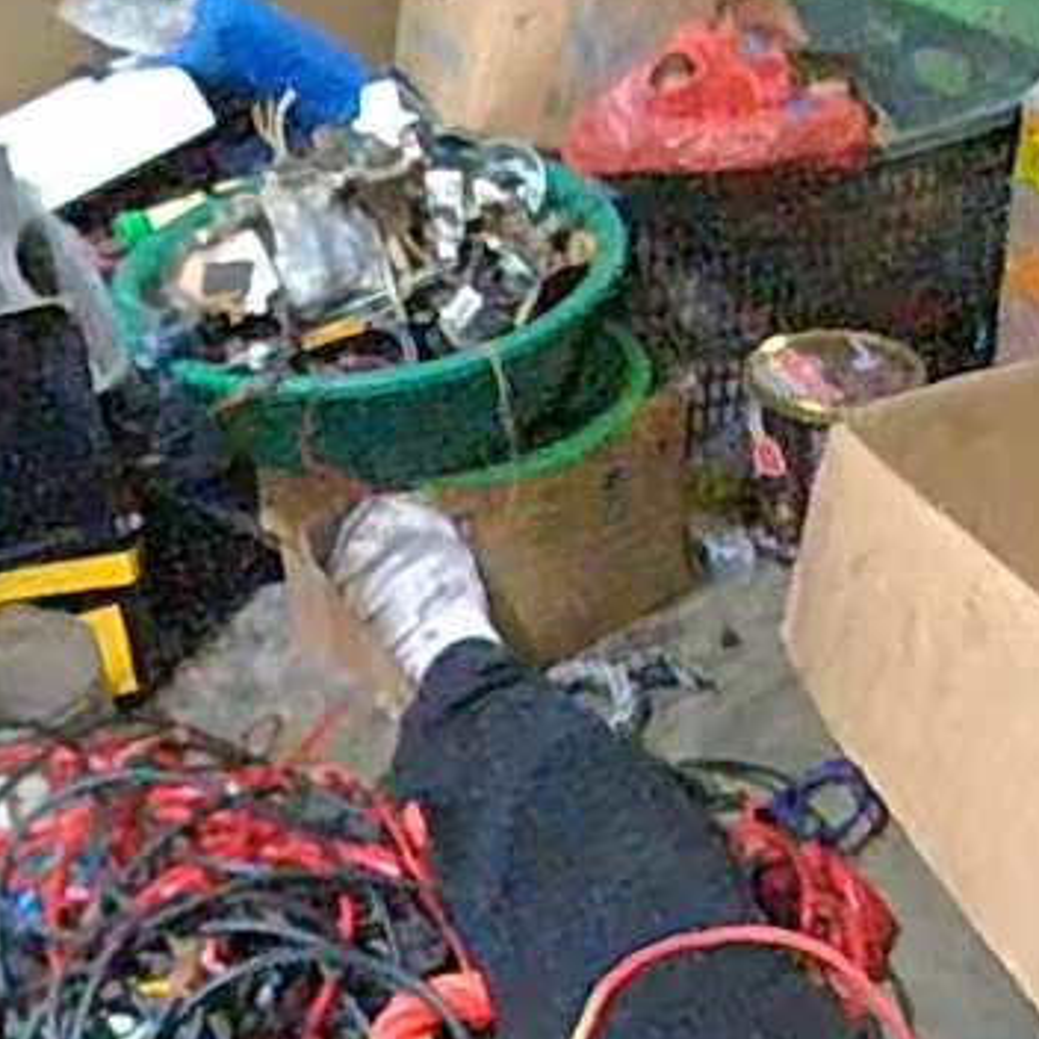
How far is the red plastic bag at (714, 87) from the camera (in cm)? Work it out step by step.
Edges: (564, 138), (871, 116)
True size: about 24.1 cm
Size in the image = sqrt((871 - 564)^2 + (138 - 116)^2) = 308 px
Focal length: about 1640 px
Distance from the camera = focal length * true size / size in the image = 1640 * 24.1 / 308 = 128.3 cm
